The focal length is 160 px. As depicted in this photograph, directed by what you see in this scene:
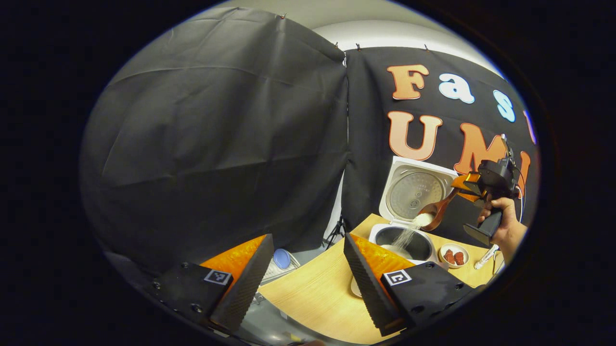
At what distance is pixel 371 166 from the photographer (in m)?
1.02

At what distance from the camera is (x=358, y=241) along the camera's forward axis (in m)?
0.12

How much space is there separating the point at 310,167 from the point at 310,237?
31.10 inches

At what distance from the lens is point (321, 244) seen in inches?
58.38

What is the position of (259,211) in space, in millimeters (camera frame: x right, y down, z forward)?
(-220, 187, 660)

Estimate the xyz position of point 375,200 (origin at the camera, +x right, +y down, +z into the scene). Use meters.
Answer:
(0.495, 0.208, 1.037)

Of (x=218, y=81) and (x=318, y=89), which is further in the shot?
(x=318, y=89)

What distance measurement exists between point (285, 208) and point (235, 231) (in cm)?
30.2

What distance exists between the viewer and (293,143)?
69.7 cm

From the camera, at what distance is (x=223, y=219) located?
51.8 cm

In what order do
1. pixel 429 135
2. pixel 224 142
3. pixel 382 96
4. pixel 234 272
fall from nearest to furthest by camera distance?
pixel 234 272 → pixel 224 142 → pixel 429 135 → pixel 382 96

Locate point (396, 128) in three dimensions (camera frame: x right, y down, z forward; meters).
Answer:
(0.555, -0.338, 0.806)

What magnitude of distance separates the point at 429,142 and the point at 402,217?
0.54 m

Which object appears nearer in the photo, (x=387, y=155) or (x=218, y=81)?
(x=218, y=81)

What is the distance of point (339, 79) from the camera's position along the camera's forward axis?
2.911 feet

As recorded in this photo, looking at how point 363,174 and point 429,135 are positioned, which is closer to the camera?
point 429,135

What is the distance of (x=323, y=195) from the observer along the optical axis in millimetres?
1062

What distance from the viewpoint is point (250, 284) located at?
7.3 cm

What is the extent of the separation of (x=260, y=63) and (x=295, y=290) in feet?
2.96

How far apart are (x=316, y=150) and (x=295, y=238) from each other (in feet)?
2.42

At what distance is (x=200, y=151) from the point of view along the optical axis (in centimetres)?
38.8

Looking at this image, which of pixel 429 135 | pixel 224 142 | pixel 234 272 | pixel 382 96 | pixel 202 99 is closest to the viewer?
pixel 234 272

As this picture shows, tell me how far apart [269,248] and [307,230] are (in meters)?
1.10
